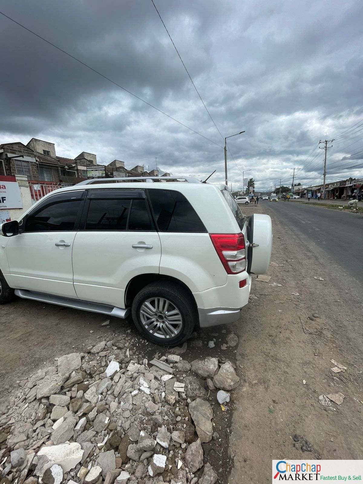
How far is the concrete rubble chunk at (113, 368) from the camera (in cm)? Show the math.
Edge pixels: (116, 361), (107, 376)
Actual size ~ 18.5 cm
Size in pixels = sqrt((116 - 107)**2 + (376 - 361)**2) = 17 px
Focal length ~ 220 px
Distance from the camera = focal length * actual size / size in pixels = 220 * 18.5 / 17 = 239.4 cm
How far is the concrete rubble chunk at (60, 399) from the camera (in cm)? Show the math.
Edge pixels: (49, 398), (70, 401)
Actual size ~ 18.7 cm
Size in pixels = sqrt((70 - 49)**2 + (401 - 398)**2) = 21 px
Distance from the camera = focal length * actual size / size in pixels = 220 * 18.7 / 21 = 195.9 cm
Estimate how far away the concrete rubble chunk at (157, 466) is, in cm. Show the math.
Edge pixels: (154, 454), (154, 476)
Actual size ~ 14.8 cm
Size in pixels = 476 - 454 = 22 px
Distance from the camera = focal length * actual size / size in pixels = 220 * 14.8 / 22 = 148.0 cm
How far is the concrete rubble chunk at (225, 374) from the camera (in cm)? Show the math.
Edge pixels: (221, 365), (233, 389)
Actual size ~ 25.6 cm
Size in pixels = sqrt((233 - 221)**2 + (389 - 365)**2) = 27 px
Distance from the camera = focal length * actual size / size in pixels = 220 * 25.6 / 27 = 208.6 cm
